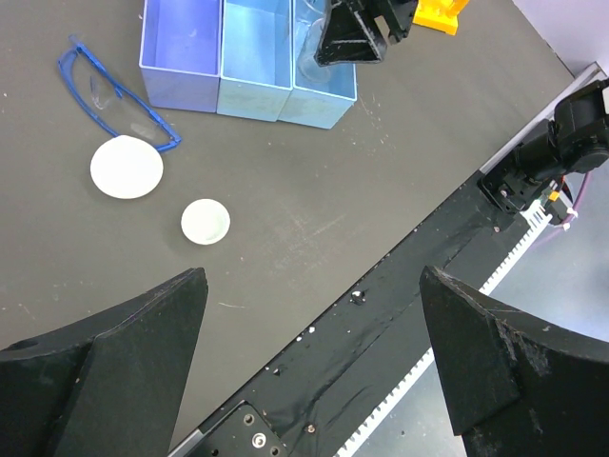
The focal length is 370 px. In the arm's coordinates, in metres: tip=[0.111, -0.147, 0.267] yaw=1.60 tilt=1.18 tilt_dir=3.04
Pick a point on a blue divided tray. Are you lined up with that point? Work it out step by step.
Blue divided tray: at (257, 30)
Going straight down, the gripper lands at: (238, 315)
Gap right in the picture ≈ 0.001 m
Gap up in the picture ≈ 0.355 m
Picture right, in the arm's axes = (cos(yaw), sin(yaw)) = (cos(1.60), sin(1.60)) = (-0.029, 1.000)
Picture up, in the arm's axes = (-sin(yaw), cos(yaw)) = (-1.000, -0.029)
Move = gap right · picture right + gap up · picture up = 0.001 · (-0.029, 1.000) + 0.355 · (-1.000, -0.029) = (-0.355, -0.009) m
New position = tip + move = (0.111, -0.147) + (-0.355, -0.009) = (-0.244, -0.156) m
Distance to move = √((-0.355)² + (-0.009)²) = 0.355 m
Lined up (within 0.02 m)? 0.355 ≥ 0.02, so no
